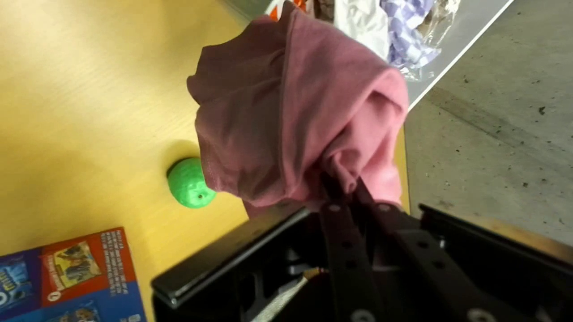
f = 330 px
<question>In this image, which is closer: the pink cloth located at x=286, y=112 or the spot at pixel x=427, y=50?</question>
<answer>The pink cloth located at x=286, y=112.</answer>
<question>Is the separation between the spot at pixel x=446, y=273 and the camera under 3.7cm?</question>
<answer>No.</answer>
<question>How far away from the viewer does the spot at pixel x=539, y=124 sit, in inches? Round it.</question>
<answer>23in.</answer>
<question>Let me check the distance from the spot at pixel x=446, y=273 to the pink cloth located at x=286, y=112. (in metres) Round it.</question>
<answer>0.09m.</answer>
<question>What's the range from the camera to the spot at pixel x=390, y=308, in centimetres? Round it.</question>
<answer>8cm.</answer>
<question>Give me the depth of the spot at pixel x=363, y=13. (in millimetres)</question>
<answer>351mm.</answer>
